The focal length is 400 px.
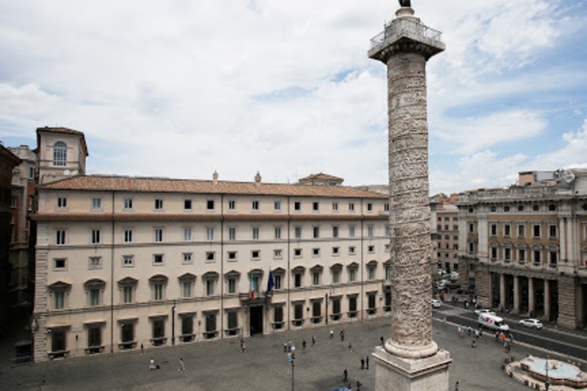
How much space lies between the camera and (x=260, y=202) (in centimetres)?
3856

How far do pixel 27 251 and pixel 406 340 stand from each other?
51321mm

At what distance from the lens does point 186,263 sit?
115 ft

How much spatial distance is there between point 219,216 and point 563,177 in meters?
35.1

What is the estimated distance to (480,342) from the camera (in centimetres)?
3584

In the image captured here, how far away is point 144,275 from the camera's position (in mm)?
33375

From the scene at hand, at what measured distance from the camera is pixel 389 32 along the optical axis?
58.2 ft

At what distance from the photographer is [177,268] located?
113 ft

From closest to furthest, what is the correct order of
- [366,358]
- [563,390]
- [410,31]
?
[410,31], [563,390], [366,358]

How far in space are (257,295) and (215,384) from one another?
37.5ft

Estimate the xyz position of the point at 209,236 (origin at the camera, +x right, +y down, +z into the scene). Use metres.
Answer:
(-7.63, 3.73, 36.06)

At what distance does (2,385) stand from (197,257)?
15.7 metres

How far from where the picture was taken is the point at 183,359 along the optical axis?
30.9 m

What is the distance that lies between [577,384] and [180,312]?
2959 centimetres

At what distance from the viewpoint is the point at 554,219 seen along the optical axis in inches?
1656

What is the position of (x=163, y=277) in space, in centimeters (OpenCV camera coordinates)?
(-1103, 700, 3381)

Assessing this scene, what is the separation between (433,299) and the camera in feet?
174

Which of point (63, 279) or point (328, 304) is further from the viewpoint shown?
point (328, 304)

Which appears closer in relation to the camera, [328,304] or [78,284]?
[78,284]

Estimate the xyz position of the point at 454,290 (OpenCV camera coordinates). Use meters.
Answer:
(24.87, 14.73, 61.28)

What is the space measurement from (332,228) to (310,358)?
46.1 feet

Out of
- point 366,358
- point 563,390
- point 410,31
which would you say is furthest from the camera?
point 366,358

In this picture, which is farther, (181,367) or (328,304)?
(328,304)
